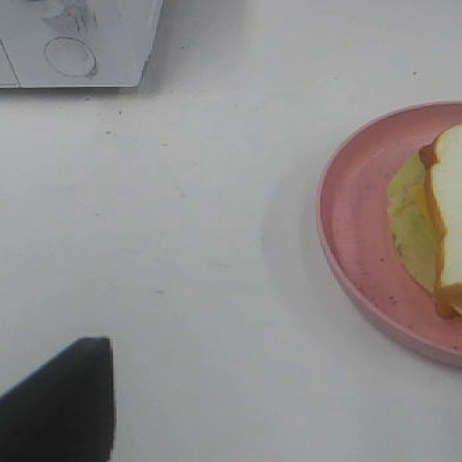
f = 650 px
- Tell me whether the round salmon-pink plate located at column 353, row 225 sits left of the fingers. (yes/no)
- No
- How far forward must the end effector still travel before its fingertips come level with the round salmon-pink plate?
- 29.1 centimetres
